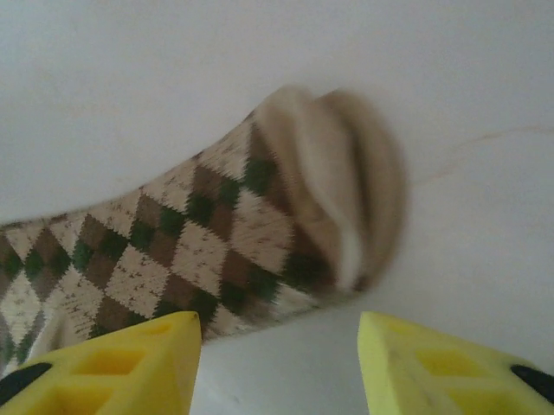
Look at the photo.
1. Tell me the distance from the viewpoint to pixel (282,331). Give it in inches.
5.3 in
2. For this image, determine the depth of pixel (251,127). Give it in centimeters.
14.2 cm
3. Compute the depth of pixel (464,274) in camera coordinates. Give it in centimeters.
12.0 cm
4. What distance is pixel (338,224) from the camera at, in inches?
5.0 in
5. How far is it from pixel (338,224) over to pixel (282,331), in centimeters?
4.8 cm
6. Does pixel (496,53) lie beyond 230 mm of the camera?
nope
